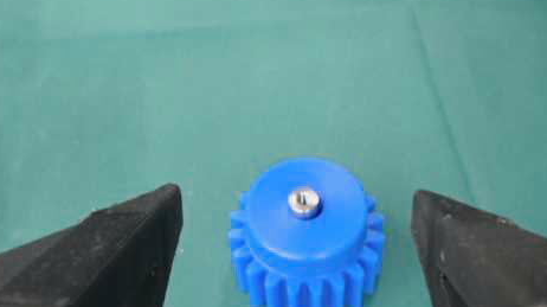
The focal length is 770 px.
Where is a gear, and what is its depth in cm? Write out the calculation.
Location: (304, 236)
Edge pixels: (230, 242), (384, 242)
Size in the image = 384 - 230 = 154 px
True size ~ 6.3 cm
Distance from the camera = focal length * true size / size in the image = 770 * 6.3 / 154 = 31.5 cm
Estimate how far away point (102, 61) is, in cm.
41.3
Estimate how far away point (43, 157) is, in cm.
37.6
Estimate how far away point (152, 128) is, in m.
0.385
